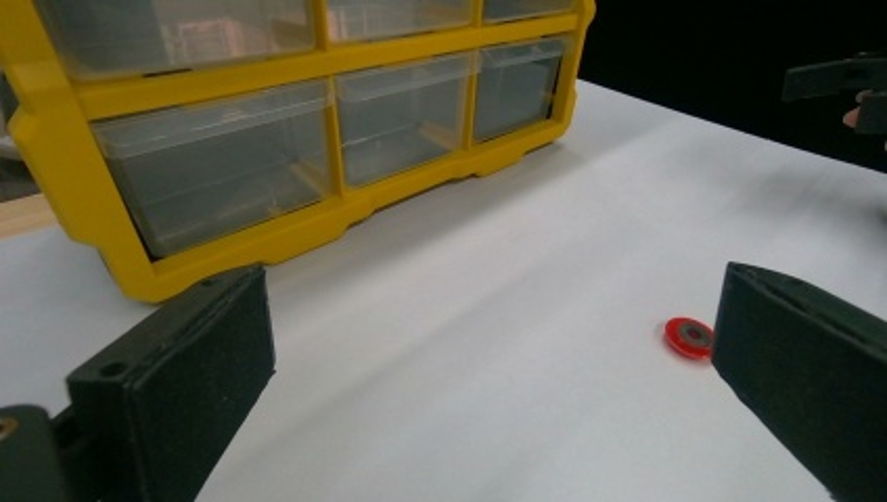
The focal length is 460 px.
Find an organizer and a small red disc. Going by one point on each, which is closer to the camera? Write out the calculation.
Organizer: pixel (229, 122), depth ≈ 22.6 cm
Small red disc: pixel (689, 333), depth ≈ 25.4 cm
Depths: 22.6 < 25.4
Answer: organizer
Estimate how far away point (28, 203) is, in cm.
35.9
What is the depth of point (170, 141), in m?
0.212
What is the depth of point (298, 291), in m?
0.271
